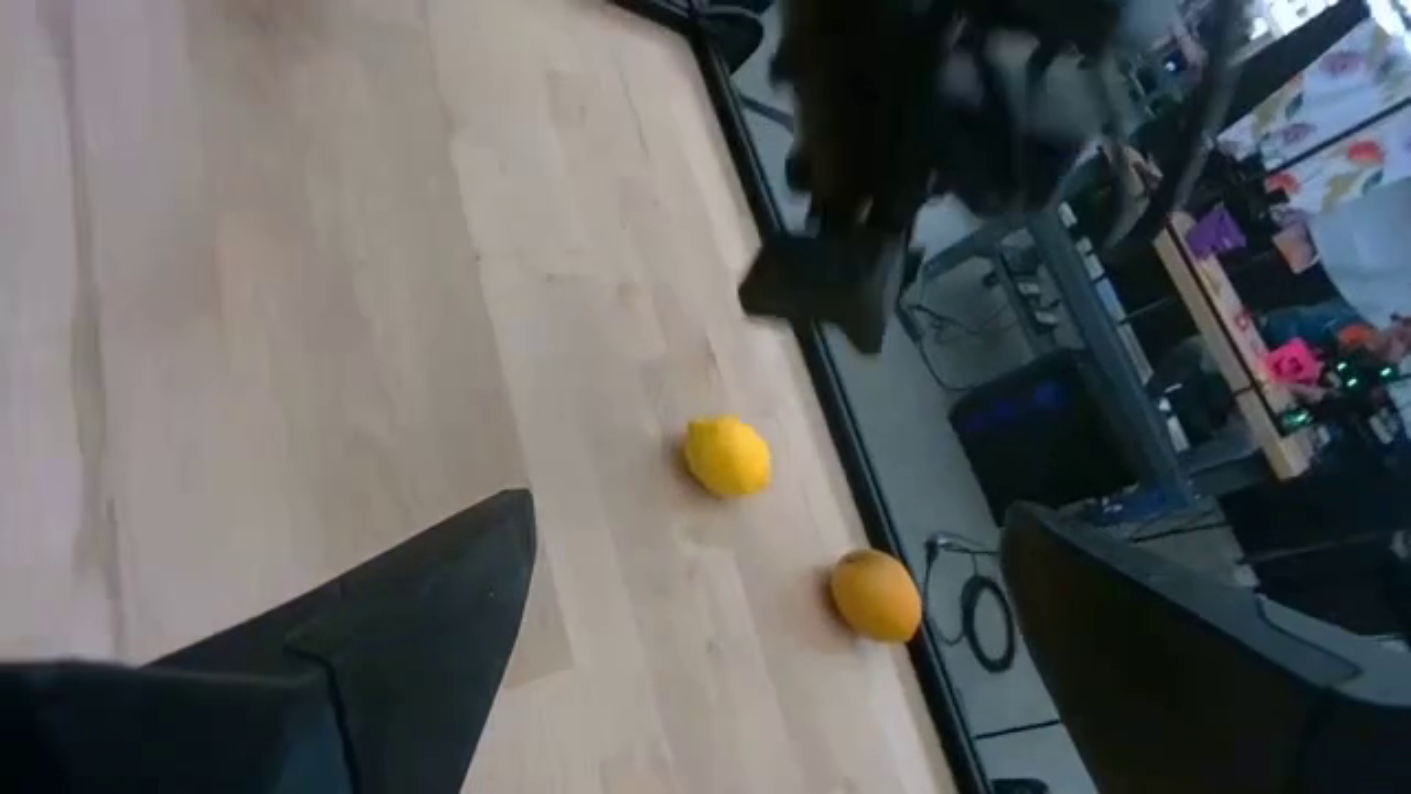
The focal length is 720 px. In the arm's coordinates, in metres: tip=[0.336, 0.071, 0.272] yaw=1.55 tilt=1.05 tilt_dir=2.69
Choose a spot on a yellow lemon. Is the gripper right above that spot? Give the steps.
Yellow lemon: pixel (728, 451)
Spot straight below the gripper: (338, 719)
Gap right in the picture ≈ 0.191 m
Gap up in the picture ≈ 0.178 m
Picture right, in the arm's axes = (cos(yaw), sin(yaw)) = (cos(1.55), sin(1.55)) = (0.021, 1.000)
Picture up, in the arm's axes = (-sin(yaw), cos(yaw)) = (-1.000, 0.021)
Move = gap right × picture right + gap up × picture up = 0.191 × (0.021, 1.000) + 0.178 × (-1.000, 0.021) = (-0.174, 0.195) m
Target = tip + move = (0.336, 0.071) + (-0.174, 0.195) = (0.162, 0.266) m
Distance to move = √((-0.174)² + 0.195²) = 0.261 m
Lined up (within 0.02 m)? 0.261 ≥ 0.02, so no
